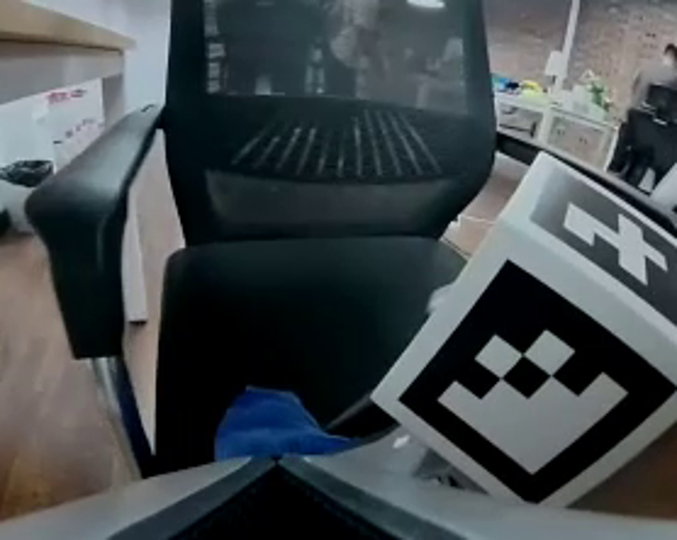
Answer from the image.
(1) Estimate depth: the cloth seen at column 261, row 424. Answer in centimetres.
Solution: It's about 22.7 centimetres away.
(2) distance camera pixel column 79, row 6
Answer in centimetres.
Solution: About 248.1 centimetres from the camera.
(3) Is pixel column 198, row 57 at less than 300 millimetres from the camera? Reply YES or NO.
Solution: NO
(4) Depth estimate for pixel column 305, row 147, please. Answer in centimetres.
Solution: Roughly 50.4 centimetres.
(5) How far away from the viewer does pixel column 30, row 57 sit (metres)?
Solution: Its depth is about 0.233 metres.
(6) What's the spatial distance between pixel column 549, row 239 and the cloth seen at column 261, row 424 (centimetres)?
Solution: I'd say 20.6 centimetres.
